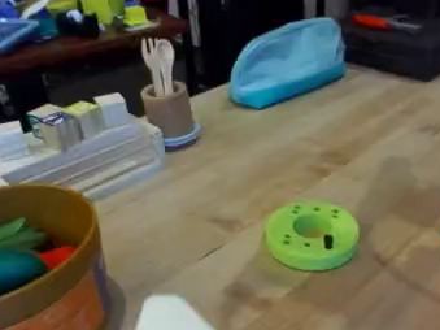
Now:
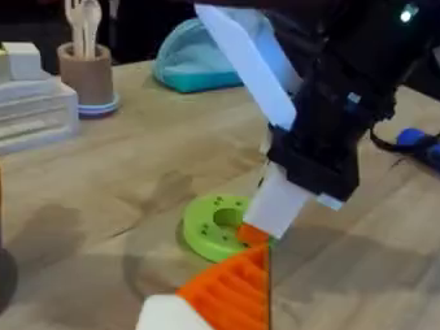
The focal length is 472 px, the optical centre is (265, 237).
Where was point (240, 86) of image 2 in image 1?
[312, 91]
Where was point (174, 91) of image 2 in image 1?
[250, 109]
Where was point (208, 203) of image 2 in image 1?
[287, 213]
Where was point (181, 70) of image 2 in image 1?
[253, 88]
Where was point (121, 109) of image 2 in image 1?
[202, 136]
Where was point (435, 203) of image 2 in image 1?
out of view
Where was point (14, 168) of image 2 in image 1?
[116, 206]
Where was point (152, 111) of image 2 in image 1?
[231, 132]
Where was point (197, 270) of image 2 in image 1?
[283, 280]
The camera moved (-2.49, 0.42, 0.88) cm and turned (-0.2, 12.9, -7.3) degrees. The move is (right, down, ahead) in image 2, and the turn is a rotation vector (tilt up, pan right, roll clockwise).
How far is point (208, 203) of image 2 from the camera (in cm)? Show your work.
In image 1: (287, 213)
Lens distortion: small
With the camera's turn undone = (287, 213) rotated by (0.2, -12.9, 7.3) degrees = (183, 207)
Shift in x = 183 - 208 = -25 px
Pixels from centre = 183 - 265 = -82 px
Depth = (focal length × move right - pixels from centre × move ahead) / shift = (472 × (-2.49) - (-82) × 0.88) / (-25) = (-1175.28 - (-72.16)) / (-25) = -1103.12 / (-25) = 44.1 cm
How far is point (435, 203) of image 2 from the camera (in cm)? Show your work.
In image 1: out of view, so can't triangulate
Depth ≈ 59.0 cm
